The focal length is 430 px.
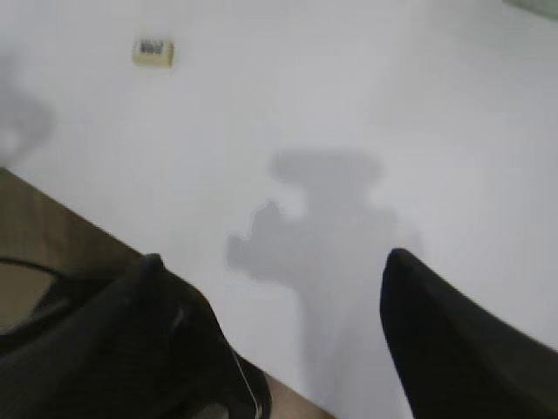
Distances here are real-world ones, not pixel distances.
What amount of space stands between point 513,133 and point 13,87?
435mm

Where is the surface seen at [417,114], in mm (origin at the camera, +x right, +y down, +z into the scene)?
(116, -67, 364)

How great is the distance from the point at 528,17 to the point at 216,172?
1.025ft

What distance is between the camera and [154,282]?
0.11 metres

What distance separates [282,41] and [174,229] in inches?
7.60

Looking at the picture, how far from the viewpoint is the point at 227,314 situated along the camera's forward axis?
0.32 meters

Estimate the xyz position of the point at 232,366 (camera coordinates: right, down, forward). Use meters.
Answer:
(-0.093, 0.331, 0.825)

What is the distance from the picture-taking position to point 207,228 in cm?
34.3

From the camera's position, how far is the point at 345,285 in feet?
1.07

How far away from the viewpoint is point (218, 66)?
384 mm

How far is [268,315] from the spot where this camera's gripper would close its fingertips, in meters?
0.21

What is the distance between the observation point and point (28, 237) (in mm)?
1081

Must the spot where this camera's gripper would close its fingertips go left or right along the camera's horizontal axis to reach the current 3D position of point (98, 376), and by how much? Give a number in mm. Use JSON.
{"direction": "left", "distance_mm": 32}

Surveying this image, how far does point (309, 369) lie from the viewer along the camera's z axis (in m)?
0.31

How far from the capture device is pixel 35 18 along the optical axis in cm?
40.6

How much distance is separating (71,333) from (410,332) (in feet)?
0.24

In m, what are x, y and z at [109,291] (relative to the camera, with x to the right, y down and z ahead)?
(-0.038, 0.022, 0.096)

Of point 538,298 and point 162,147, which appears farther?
point 162,147

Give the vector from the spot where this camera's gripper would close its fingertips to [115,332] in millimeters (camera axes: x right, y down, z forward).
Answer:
(-32, 2, -36)

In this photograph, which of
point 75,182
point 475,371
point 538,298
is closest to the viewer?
point 475,371

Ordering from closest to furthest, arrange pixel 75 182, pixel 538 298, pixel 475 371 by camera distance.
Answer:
pixel 475 371 < pixel 538 298 < pixel 75 182

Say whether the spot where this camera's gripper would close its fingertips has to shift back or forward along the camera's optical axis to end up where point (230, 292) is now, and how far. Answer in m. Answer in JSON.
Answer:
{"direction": "forward", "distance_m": 0.207}

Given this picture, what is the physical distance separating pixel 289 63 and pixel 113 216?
20.0 cm

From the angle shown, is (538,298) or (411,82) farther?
(411,82)

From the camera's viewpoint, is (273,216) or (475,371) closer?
(475,371)

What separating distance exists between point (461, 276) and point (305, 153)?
0.15 metres

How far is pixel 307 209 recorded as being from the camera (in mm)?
344
